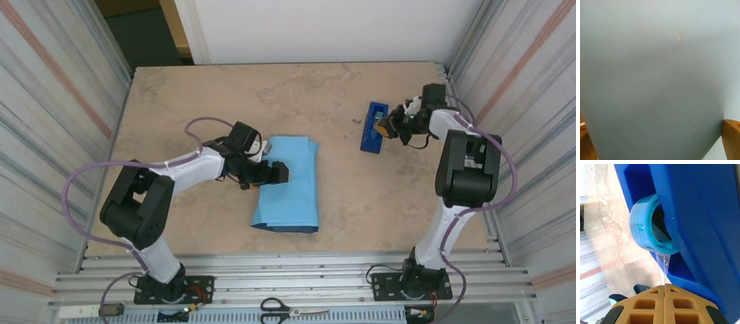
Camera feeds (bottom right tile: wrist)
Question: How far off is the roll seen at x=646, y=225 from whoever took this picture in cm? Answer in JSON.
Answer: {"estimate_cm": 7.4}

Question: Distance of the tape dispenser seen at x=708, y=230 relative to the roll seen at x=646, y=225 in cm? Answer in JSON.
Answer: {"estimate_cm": 3.7}

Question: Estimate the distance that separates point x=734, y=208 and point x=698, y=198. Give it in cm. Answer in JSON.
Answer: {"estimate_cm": 3.6}

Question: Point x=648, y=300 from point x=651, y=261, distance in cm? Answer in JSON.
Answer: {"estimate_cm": 18.0}

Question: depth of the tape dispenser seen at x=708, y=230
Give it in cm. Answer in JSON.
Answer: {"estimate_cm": 7.7}

